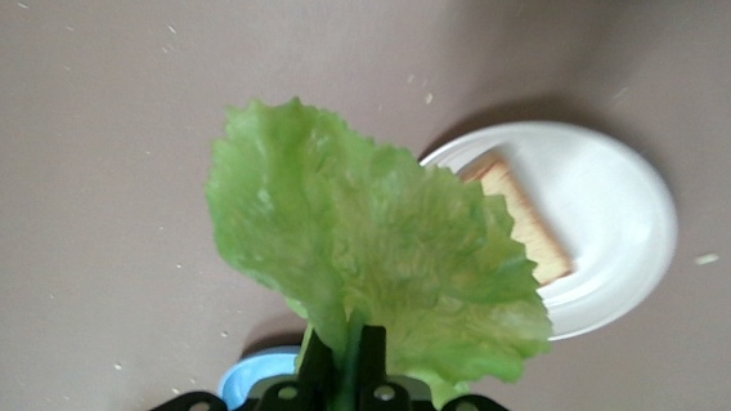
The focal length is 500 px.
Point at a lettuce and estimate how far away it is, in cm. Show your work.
Location: (364, 236)
Opposite edges: (277, 289), (481, 191)
Apparent size = √((481 − 277)² + (289 − 191)²) = 226 px
Real size ≈ 6.7 cm
Distance from the camera = focal length × real size ÷ apparent size = 500 × 6.7 ÷ 226 = 14.8 cm
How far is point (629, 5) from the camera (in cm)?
28.4
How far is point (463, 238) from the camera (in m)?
0.151
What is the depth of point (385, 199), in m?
0.145
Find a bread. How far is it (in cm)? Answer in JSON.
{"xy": [488, 169], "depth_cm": 33.0}
